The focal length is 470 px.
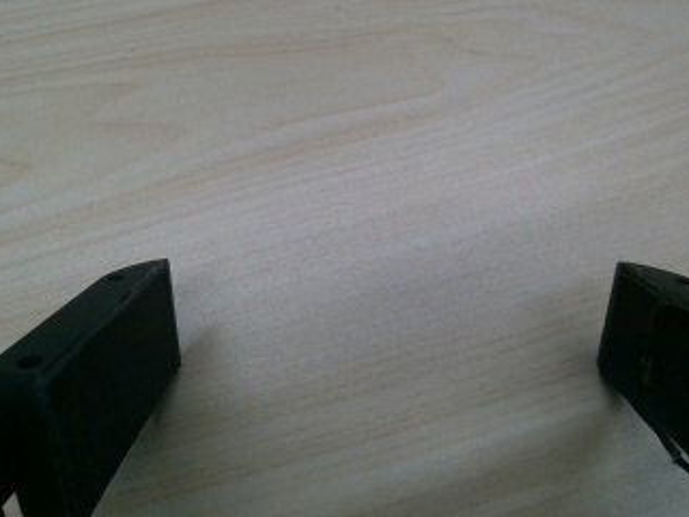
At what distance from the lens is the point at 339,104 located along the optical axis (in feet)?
0.45

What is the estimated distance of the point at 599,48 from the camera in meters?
0.15

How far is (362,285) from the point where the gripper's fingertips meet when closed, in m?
0.006

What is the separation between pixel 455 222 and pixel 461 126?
3.2 cm

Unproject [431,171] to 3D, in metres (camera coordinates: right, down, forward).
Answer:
(0.024, -0.024, 0.128)

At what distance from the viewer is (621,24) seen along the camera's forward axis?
0.495 ft

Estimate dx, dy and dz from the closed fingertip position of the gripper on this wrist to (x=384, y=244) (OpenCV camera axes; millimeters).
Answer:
(0, -11, 6)

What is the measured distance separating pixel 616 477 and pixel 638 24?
0.14 m

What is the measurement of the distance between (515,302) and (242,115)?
0.300 feet

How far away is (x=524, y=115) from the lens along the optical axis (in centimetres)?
13.5

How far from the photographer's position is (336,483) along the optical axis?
0.320 ft

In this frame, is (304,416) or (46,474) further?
(304,416)

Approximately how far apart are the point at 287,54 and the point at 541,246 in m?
0.10

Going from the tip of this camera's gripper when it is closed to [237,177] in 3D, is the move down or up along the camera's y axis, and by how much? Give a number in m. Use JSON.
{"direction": "up", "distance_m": 0.030}

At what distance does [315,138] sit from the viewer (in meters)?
0.13

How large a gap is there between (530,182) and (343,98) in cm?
5.9

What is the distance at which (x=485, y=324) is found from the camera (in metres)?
0.11

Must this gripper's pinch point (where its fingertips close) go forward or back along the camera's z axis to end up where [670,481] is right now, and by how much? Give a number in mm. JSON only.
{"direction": "back", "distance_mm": 21}

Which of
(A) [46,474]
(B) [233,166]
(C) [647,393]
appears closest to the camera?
(A) [46,474]

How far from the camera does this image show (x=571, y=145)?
0.13m

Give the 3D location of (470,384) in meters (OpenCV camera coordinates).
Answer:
(0.028, 0.028, 0.105)

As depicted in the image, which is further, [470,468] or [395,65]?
[395,65]

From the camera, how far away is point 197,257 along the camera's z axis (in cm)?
11.8

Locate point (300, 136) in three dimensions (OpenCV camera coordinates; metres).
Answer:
(-0.013, -0.035, 0.133)

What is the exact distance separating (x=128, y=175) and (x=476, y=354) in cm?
10.3

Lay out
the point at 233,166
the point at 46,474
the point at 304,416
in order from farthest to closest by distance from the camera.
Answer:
the point at 233,166 → the point at 304,416 → the point at 46,474
